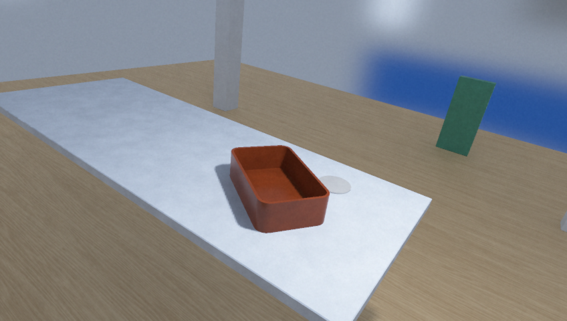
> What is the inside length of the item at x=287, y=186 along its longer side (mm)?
277 millimeters
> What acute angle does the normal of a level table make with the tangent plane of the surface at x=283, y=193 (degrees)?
90 deg
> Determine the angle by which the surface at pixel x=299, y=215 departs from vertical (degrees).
0 deg
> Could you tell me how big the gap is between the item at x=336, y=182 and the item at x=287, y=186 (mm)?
59 millimeters
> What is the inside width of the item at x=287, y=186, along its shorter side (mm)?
167 millimeters
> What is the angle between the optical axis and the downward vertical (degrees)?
64 deg
